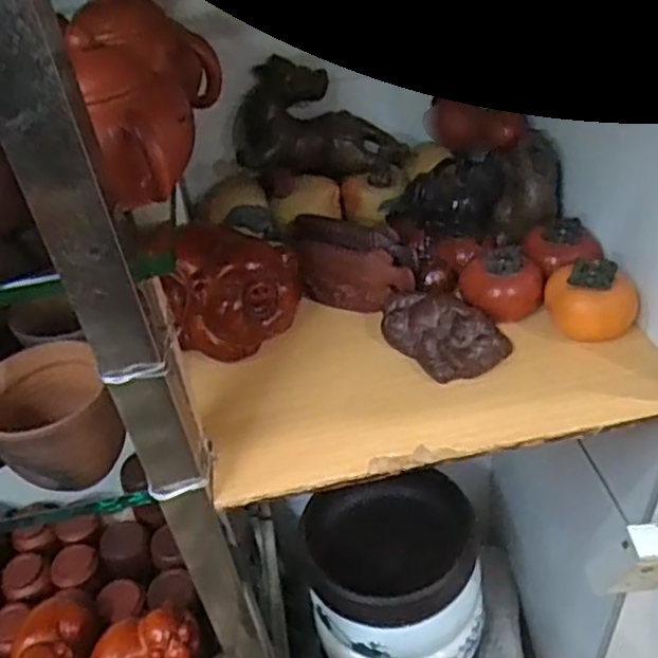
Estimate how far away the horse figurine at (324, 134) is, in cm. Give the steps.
Edges: (234, 145), (408, 147)
True span ≈ 14.7 cm
Span in the image = √((408 - 234)² + (147 - 145)²) = 174 px
Focal length ≈ 700 px
Distance = focal length × true span / span in the image = 700 × 14.7 / 174 = 59.1 cm
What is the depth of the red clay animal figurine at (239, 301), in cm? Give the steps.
Edges: (160, 283), (301, 283)
True span ≈ 10.5 cm
Span in the image = 301 - 160 = 141 px
Distance = focal length × true span / span in the image = 700 × 10.5 / 141 = 52.1 cm
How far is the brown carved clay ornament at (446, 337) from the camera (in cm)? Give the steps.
Edges: (394, 295), (490, 370)
True span ≈ 8.6 cm
Span in the image = √((490 - 394)² + (370 - 295)²) = 122 px
Distance = focal length × true span / span in the image = 700 × 8.6 / 122 = 49.3 cm
